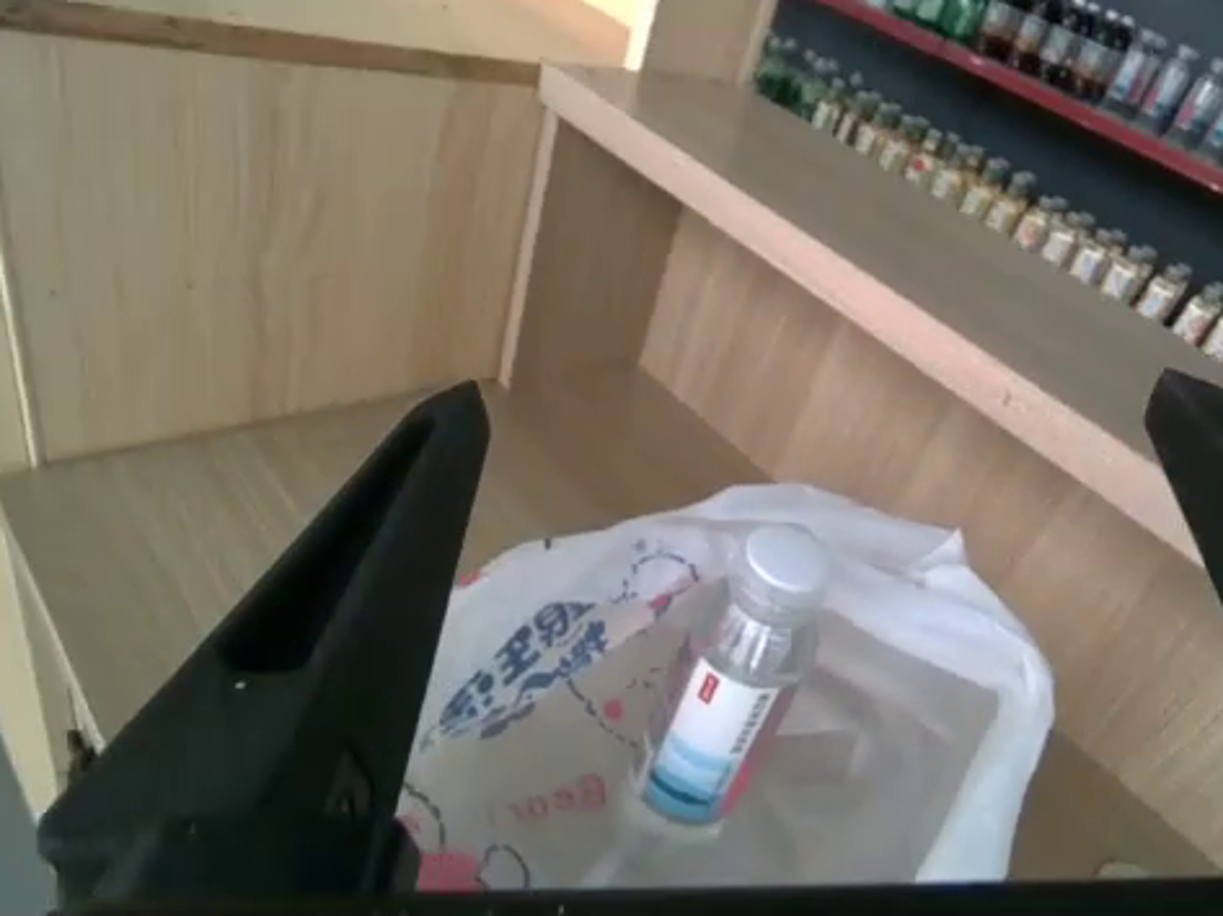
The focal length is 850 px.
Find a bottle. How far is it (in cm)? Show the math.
Pixel: (733, 679)
Edge pixels: (693, 664), (788, 706)
Size in the image = √((788 − 693)² + (706 − 664)²) = 104 px
Actual size ≈ 4.2 cm
Distance = focal length × actual size / size in the image = 850 × 4.2 / 104 = 34.3 cm
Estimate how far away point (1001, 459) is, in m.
0.524
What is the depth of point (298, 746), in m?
0.068
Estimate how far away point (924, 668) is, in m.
0.390
